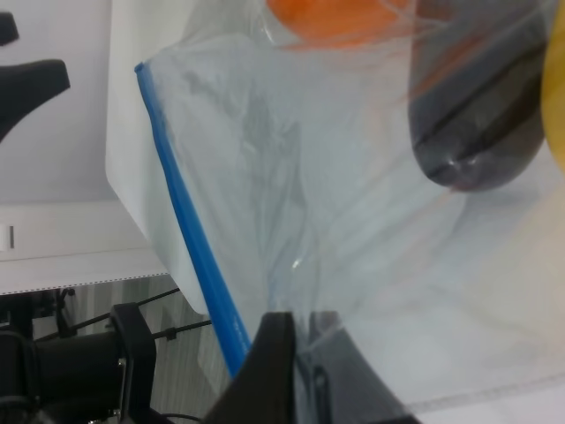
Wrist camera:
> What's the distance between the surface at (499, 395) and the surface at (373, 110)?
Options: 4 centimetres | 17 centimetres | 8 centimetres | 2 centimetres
17 centimetres
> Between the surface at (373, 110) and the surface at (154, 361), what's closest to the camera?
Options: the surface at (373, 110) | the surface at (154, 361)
the surface at (373, 110)
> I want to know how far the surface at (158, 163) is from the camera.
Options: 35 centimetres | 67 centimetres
67 centimetres
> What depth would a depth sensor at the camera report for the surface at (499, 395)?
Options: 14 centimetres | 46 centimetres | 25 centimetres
25 centimetres
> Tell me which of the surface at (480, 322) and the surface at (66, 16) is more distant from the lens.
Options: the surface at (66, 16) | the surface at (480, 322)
the surface at (66, 16)
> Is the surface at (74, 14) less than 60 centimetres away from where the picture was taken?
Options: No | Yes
No
